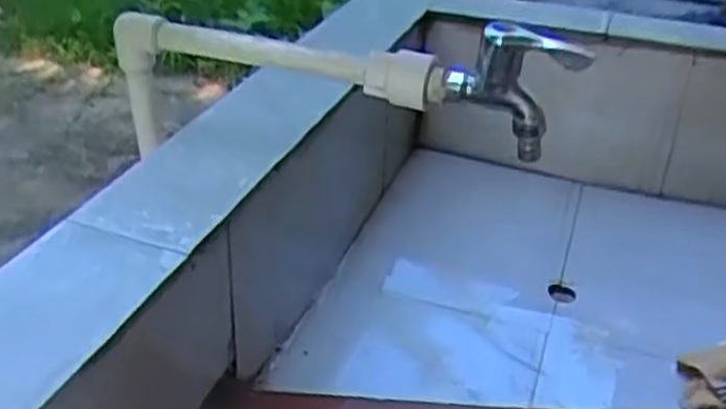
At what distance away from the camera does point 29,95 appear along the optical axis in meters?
2.62

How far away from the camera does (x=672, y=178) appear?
36.11 inches

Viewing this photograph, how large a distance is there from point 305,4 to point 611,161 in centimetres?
158.9

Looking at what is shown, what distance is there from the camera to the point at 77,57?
2717mm

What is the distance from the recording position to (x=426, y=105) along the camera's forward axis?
558 millimetres

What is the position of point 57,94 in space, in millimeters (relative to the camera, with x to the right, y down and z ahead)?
(-980, -354, 2654)

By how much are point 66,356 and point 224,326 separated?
18.4 centimetres

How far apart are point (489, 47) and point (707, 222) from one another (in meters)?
0.52

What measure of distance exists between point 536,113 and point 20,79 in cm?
247.9

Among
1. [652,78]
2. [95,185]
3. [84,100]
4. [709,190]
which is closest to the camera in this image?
[652,78]

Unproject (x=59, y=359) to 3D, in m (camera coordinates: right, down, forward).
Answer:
(-0.155, 0.079, 0.421)

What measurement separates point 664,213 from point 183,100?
5.907ft

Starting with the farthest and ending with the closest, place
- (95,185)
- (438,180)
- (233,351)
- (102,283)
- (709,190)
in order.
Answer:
(95,185) → (438,180) → (709,190) → (233,351) → (102,283)

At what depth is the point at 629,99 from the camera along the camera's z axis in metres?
0.82

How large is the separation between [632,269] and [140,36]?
0.61 meters

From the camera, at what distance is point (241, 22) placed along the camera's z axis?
2.58 meters

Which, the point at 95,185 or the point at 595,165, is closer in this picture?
the point at 595,165

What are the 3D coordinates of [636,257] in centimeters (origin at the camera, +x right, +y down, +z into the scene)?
(30.7, 5.9, 93.6)

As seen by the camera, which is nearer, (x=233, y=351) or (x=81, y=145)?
(x=233, y=351)

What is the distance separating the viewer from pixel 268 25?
2.56 m

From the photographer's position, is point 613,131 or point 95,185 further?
point 95,185

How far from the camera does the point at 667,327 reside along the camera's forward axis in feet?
3.31

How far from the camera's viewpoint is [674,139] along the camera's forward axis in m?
0.88
